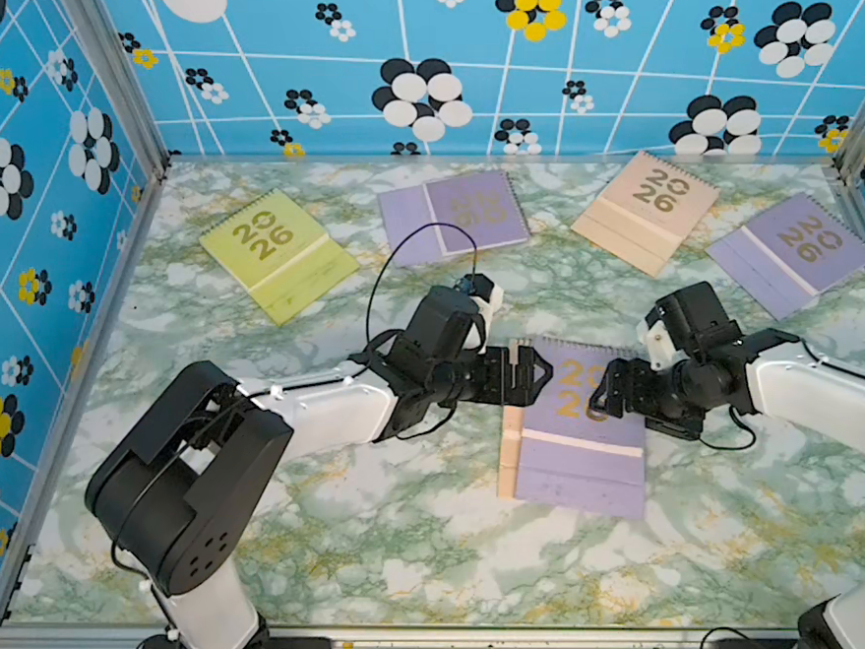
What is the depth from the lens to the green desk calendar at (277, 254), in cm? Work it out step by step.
Edges: (244, 287), (310, 220)
Real span ≈ 14.3 cm
Span in the image = √((310 − 244)² + (287 − 220)²) = 94 px
Focal length ≈ 720 px
Depth = focal length × real span / span in the image = 720 × 14.3 / 94 = 109.5 cm
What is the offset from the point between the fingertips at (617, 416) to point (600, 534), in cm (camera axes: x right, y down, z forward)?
-3.5, 11.9, -7.1
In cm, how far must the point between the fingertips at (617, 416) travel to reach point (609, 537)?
14.4
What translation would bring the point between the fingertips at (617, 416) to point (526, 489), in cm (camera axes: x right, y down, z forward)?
-12.0, 7.5, -5.0
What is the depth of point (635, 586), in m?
0.812
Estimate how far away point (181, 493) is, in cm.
47.9
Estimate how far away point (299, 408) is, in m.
0.546
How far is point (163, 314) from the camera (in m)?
1.044
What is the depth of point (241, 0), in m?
1.038
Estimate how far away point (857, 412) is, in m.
0.547
